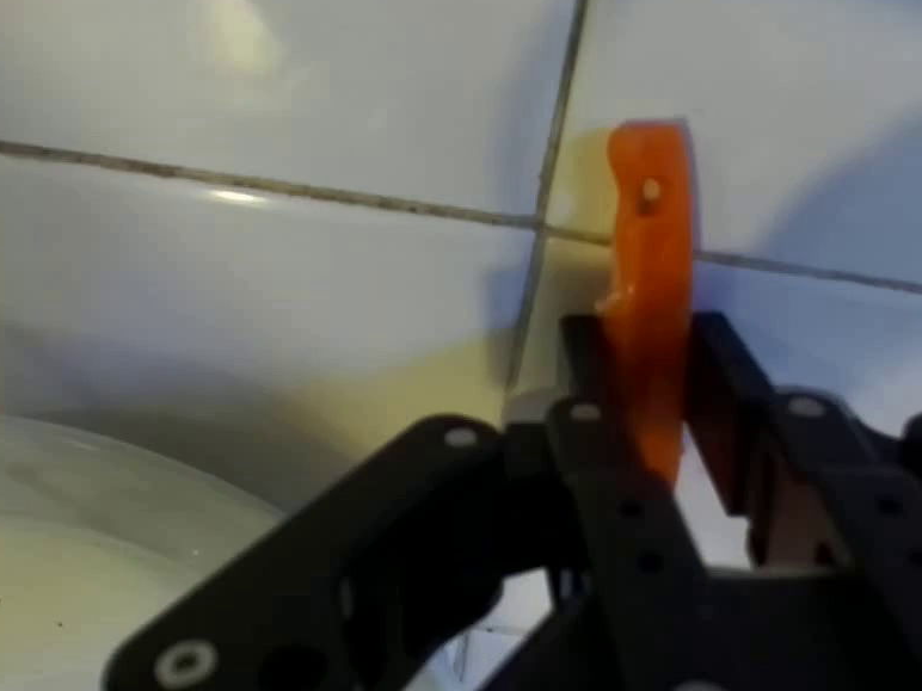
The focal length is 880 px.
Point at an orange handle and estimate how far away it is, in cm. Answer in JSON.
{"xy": [644, 310], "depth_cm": 15.1}
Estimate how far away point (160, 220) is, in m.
0.162
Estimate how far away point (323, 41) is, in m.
0.144
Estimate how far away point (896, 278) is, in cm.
15.9
